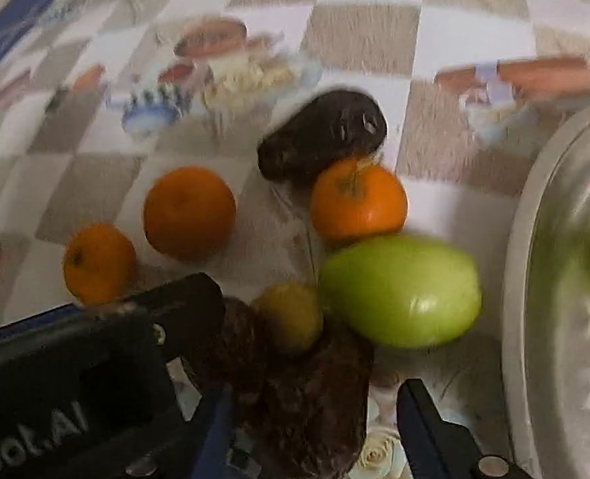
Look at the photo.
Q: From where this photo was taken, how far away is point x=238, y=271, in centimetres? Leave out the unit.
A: 17.3
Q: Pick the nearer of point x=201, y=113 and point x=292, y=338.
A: point x=292, y=338
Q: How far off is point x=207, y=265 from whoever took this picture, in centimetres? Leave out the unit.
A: 17.7
